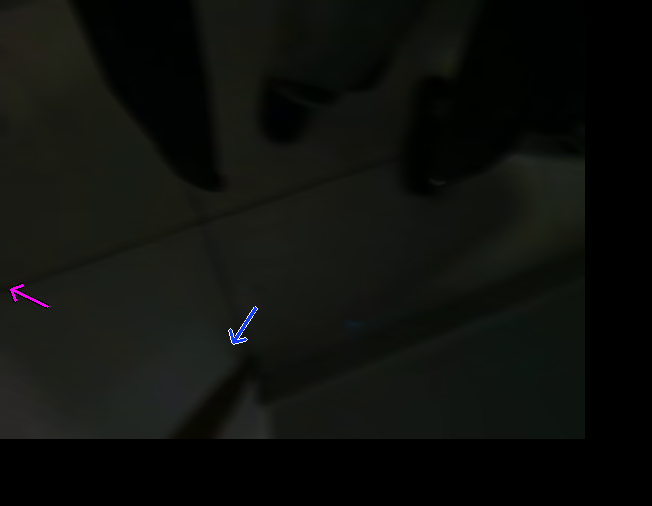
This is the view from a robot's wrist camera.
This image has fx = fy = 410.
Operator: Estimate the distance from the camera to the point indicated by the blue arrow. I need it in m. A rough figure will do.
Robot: 0.66
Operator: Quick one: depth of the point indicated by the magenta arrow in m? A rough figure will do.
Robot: 0.63
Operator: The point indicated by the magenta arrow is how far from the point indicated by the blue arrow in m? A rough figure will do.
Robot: 0.36
